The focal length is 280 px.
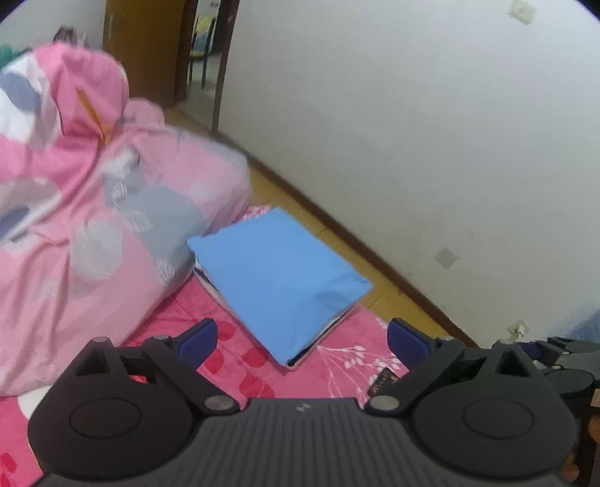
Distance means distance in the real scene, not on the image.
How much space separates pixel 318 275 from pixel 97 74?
0.659 m

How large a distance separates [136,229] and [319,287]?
0.347 metres

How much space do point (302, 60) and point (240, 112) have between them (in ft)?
2.099

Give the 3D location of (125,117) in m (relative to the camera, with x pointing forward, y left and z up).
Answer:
(0.557, 0.463, 0.364)

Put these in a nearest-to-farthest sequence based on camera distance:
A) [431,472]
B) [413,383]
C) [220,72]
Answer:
[431,472] → [413,383] → [220,72]

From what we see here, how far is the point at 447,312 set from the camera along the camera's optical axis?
1.300 m

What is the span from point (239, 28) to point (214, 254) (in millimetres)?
1666

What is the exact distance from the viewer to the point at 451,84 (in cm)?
79.5

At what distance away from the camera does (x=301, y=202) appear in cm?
160.3

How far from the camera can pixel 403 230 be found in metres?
1.281

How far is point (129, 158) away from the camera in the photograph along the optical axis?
49.8 cm

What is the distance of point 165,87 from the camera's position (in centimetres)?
193.3

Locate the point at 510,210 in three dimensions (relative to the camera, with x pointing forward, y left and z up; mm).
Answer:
(868, -826, 180)

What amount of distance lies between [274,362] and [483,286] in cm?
107.7

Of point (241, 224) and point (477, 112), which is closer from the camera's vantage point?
point (241, 224)

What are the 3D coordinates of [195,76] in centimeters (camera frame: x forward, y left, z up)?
(254.4, 120.9, 205.1)

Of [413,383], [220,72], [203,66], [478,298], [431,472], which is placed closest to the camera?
[431,472]

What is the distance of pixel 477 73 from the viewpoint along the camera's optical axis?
0.699m

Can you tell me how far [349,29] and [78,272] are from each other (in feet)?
4.301

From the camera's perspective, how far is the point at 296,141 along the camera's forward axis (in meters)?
1.471

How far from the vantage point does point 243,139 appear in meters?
1.768

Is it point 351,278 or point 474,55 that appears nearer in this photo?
point 351,278

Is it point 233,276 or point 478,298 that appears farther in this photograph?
point 478,298
